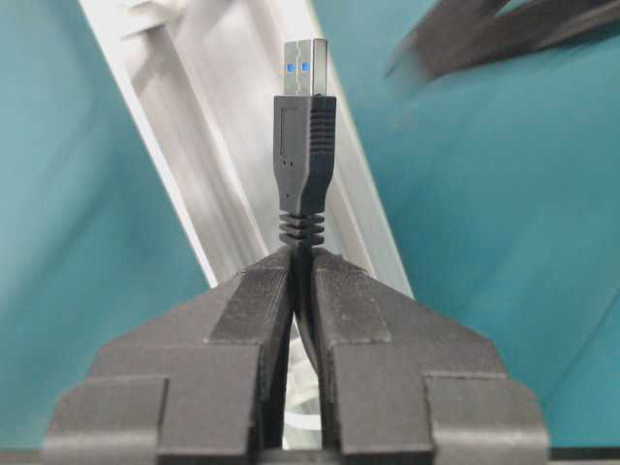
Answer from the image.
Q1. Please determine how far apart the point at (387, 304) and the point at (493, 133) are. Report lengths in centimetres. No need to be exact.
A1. That's roughly 14 centimetres.

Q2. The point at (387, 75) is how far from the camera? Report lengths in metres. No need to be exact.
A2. Its depth is about 0.22 metres.

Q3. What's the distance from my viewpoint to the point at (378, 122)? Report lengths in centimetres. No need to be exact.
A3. Looks like 22 centimetres.

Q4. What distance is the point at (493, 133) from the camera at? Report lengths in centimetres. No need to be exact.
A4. Its depth is about 23 centimetres.

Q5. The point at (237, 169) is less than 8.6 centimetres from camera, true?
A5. No

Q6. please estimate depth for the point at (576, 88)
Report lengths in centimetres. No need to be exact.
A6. Maybe 24 centimetres.

